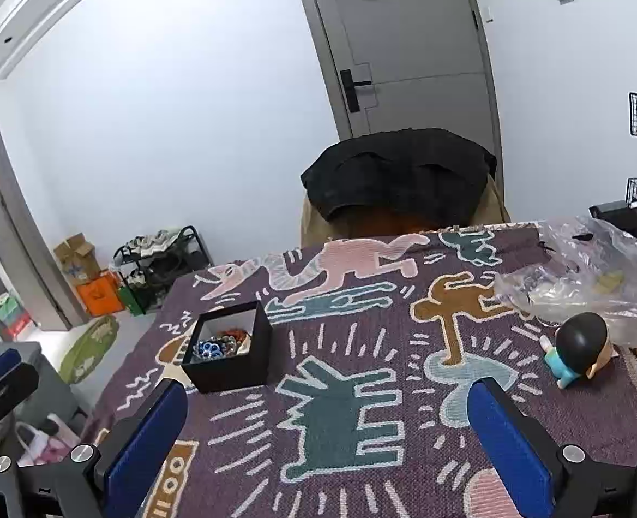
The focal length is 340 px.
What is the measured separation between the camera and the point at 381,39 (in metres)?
1.429

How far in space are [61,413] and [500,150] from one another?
2.723 m

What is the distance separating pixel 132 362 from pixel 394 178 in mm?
713

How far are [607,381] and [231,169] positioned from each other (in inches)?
76.29

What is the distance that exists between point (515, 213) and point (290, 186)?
1277 mm

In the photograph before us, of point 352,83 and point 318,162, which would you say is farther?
point 352,83

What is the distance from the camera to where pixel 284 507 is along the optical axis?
0.856 feet

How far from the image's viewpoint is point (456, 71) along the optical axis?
1.460 meters

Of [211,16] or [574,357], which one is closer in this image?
[574,357]

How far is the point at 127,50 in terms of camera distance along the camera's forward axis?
1.509 metres

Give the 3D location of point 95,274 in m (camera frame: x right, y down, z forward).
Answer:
(-1.804, 0.091, 2.290)

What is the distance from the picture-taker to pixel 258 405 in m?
0.390

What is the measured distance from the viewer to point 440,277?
52.0cm

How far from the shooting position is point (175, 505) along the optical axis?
275 mm

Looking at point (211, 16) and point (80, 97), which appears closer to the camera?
point (211, 16)

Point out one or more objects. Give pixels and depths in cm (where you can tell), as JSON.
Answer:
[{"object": "small black-haired figurine", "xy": [577, 347], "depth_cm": 24.7}, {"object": "dark jacket", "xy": [402, 172], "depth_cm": 80.4}, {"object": "table", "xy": [347, 456], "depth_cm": 29.9}, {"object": "small black box", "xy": [229, 350]}, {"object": "clear plastic bag", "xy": [593, 281]}]

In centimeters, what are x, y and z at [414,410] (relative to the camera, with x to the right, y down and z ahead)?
(10.4, 16.3, 32.7)

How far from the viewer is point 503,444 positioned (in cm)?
7.6
